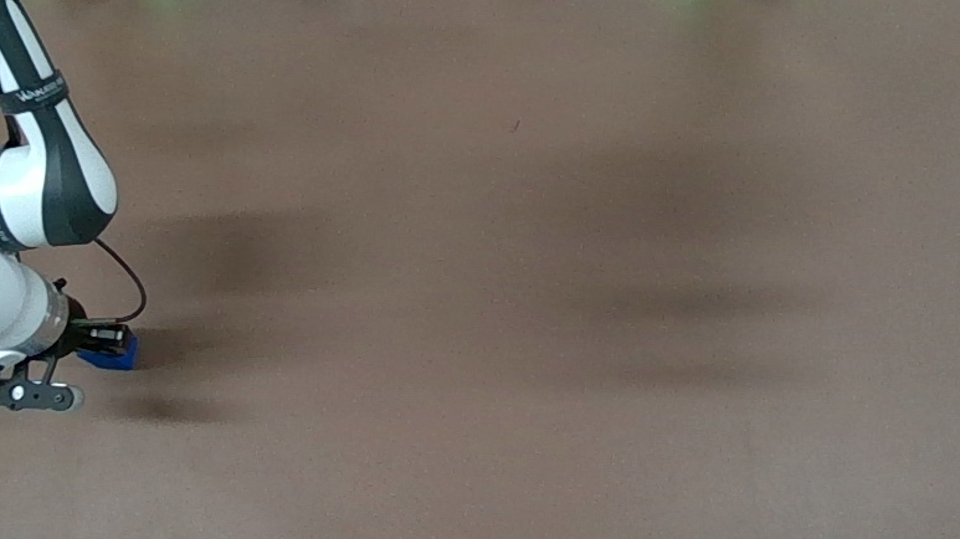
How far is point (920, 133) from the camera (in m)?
1.178
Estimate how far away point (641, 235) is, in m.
1.136
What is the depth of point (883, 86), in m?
1.209
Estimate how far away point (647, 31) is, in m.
1.250
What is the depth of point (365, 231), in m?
1.147
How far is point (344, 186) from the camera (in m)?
1.169
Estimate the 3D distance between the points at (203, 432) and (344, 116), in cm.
48.7
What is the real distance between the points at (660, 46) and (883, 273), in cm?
44.8
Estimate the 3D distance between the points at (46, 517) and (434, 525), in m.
0.482
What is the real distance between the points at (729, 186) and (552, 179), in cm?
24.6
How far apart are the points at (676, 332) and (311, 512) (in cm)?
52.5
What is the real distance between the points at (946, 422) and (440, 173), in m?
0.726
